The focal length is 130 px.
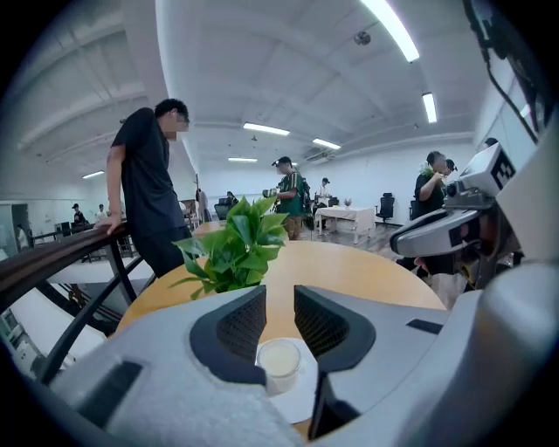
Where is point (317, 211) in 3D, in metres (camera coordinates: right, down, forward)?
(1.023, -0.291, 3.547)

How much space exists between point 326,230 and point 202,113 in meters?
5.038

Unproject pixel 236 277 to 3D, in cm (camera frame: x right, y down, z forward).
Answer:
(-8.9, 11.1, 24.7)

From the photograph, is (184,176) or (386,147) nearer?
(386,147)

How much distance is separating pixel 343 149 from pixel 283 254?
5.513 m

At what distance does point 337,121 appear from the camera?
11.604ft

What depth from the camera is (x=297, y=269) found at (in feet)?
1.661

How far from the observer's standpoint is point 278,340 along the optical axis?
0.203 metres

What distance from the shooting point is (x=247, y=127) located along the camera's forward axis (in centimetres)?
264.9

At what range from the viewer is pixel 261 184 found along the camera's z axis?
624.2 cm

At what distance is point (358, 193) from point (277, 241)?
5379mm

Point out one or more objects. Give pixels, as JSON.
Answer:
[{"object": "person", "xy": [144, 175]}, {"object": "small pale cup", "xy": [279, 360]}, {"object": "white dish", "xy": [299, 400]}]

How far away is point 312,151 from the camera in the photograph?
5.560m

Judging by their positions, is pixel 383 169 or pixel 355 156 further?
pixel 355 156

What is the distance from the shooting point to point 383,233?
315.8 centimetres

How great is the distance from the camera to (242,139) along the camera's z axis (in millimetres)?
4361

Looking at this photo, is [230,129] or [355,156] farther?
[355,156]

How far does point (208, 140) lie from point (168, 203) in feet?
16.107
